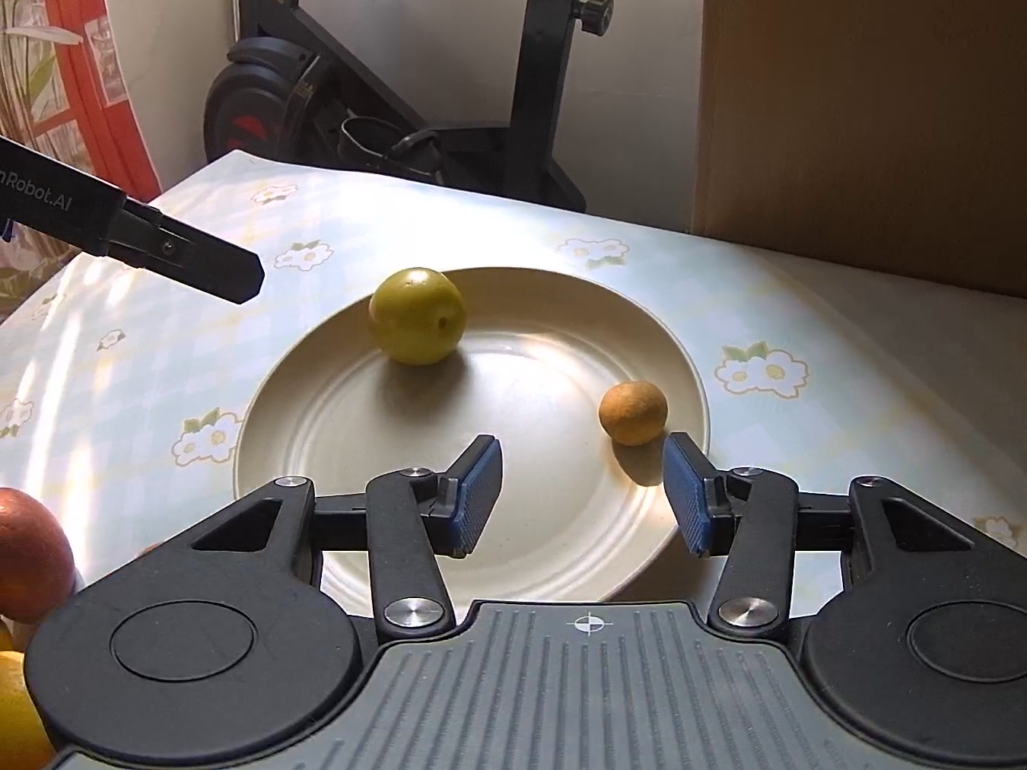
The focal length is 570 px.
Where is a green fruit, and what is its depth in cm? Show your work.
Location: (417, 316)
Edge pixels: (368, 316), (466, 316)
Apparent size = 466 - 368 = 98 px
Real size ≈ 4.6 cm
Depth = focal length × real size / apparent size = 570 × 4.6 / 98 = 26.8 cm
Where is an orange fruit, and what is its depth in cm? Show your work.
Location: (634, 411)
Edge pixels: (597, 413), (668, 413)
Apparent size = 668 - 597 = 71 px
Real size ≈ 2.8 cm
Depth = focal length × real size / apparent size = 570 × 2.8 / 71 = 22.5 cm
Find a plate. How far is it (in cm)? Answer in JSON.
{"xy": [381, 451], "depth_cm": 23.1}
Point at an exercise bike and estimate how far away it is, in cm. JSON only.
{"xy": [360, 77], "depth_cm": 79.1}
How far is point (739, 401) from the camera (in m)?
0.251
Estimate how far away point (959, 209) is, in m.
0.308
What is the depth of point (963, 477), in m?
0.205
